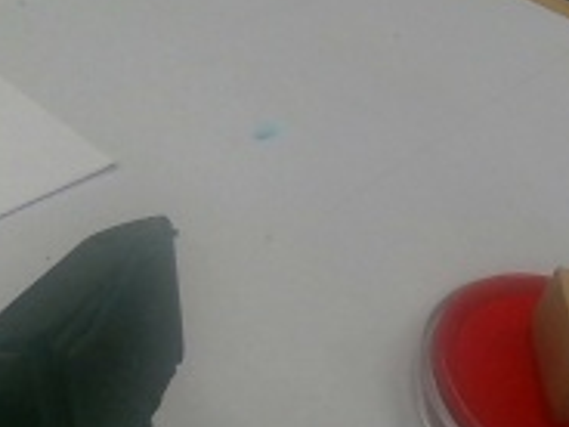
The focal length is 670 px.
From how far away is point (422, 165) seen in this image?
269 millimetres

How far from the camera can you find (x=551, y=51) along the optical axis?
1.255 feet

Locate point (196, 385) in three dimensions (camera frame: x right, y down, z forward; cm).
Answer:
(-2.2, 4.4, 17.6)

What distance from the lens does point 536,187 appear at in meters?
0.270

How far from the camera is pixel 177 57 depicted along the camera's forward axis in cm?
30.3

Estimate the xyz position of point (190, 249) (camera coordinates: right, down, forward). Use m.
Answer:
(-0.028, 0.011, 0.214)

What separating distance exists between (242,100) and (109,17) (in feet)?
0.272

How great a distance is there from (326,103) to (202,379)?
152 mm

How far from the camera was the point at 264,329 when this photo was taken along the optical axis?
0.633 feet

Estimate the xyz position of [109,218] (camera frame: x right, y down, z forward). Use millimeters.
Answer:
(-53, 2, 219)

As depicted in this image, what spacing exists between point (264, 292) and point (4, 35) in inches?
6.68

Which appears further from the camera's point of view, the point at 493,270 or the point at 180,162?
the point at 180,162

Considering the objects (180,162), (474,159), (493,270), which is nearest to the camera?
(493,270)

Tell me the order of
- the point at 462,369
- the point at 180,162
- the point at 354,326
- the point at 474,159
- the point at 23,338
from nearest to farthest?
the point at 23,338, the point at 462,369, the point at 354,326, the point at 180,162, the point at 474,159

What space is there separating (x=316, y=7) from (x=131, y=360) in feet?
1.033

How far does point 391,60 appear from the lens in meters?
0.335

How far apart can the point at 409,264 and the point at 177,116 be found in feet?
0.357

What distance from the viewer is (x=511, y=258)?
0.232 m

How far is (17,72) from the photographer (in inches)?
10.81

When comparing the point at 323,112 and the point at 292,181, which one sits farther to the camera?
the point at 323,112

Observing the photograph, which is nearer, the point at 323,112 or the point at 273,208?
the point at 273,208

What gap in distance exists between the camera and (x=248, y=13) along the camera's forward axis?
1.139 ft

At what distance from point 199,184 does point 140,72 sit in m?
0.074
